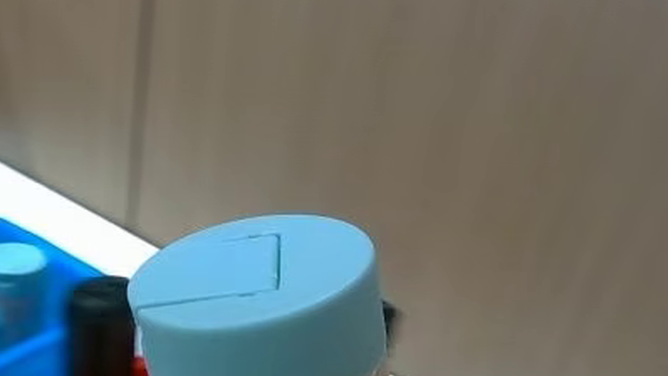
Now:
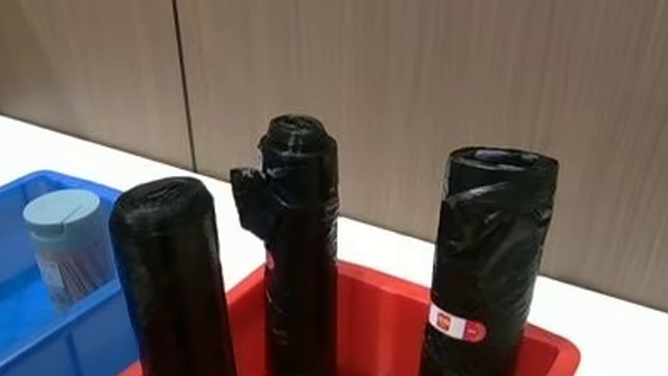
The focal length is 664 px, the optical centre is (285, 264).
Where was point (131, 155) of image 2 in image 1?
[74, 203]
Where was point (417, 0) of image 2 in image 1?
[335, 144]
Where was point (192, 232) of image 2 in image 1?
[121, 325]
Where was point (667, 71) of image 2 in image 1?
[506, 244]
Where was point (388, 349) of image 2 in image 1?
out of view
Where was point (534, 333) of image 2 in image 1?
out of view
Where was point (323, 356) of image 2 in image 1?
out of view
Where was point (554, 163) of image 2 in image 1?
[394, 314]
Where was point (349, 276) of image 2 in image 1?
hidden
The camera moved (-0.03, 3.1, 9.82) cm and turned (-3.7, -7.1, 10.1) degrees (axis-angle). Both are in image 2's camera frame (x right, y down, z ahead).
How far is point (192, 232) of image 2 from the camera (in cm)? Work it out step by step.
In image 1: (121, 325)
Lens distortion: small
With the camera's turn undone = (121, 325) rotated by (3.7, 7.1, -10.1) degrees = (215, 301)
Disparity in y = 301 − 232 = 69 px
Pixels from centre = 301 − 264 = 37 px
Depth = (focal length × move down − pixels from centre × move ahead) ÷ disparity = (664 × 3.1 − 37 × 9.82) ÷ 69 = (2058.4 − 363.34) ÷ 69 = 1695.06 ÷ 69 = 24.6 cm
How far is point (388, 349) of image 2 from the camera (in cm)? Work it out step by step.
In image 1: out of view, so can't triangulate
Depth ≈ 38.2 cm
